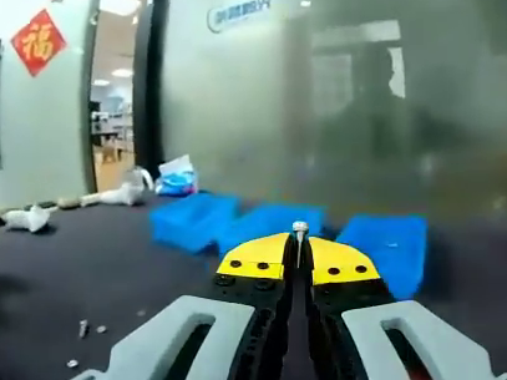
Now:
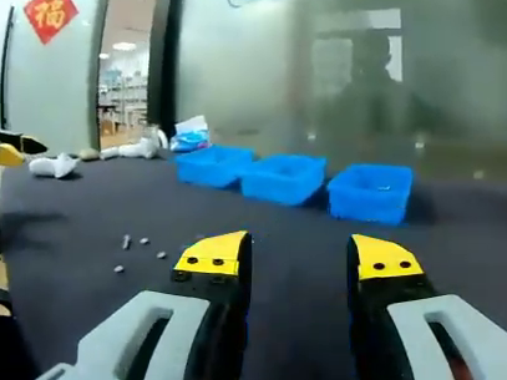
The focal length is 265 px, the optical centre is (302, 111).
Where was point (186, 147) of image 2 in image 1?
[171, 190]
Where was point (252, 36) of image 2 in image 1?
[235, 64]
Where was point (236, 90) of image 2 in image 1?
[222, 125]
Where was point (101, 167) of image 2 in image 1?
[78, 218]
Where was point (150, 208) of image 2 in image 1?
[119, 276]
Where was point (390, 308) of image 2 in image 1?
on the gripper
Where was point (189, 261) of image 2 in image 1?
on the gripper
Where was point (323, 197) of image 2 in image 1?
hidden
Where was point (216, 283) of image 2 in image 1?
on the gripper
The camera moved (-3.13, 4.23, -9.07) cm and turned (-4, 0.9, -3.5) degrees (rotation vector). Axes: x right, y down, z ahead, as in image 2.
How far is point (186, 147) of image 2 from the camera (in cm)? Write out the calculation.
In image 1: (171, 190)
Lens distortion: too large to triangulate
Estimated depth ~ 77.6 cm
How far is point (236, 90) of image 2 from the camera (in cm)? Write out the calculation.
In image 1: (222, 125)
Lens distortion: small
With the camera's turn undone = (222, 125) rotated by (4, -0.9, 3.5) degrees = (217, 101)
Parallax in x = 217 - 236 = -19 px
Pixels from centre = 217 - 302 = -85 px
Depth = (focal length * move right - pixels from centre * move ahead) / parallax = (265 * (-3.13) - (-85) * (-9.07)) / (-19) = (-829.45 - 770.95) / (-19) = -1600.4 / (-19) = 84.2 cm
